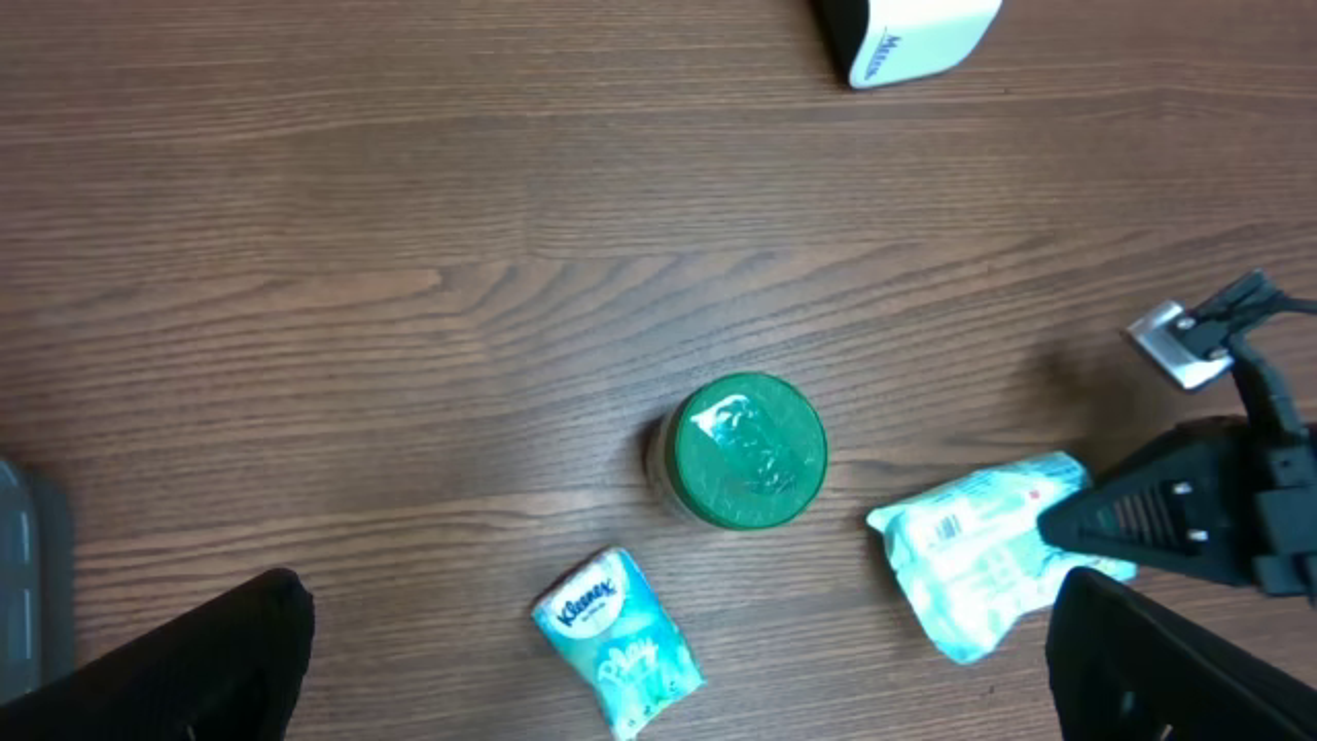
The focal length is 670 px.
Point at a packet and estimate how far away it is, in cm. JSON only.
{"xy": [606, 624], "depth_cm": 30.1}
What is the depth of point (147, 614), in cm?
30.4
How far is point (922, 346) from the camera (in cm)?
38.9
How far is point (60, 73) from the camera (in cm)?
34.6
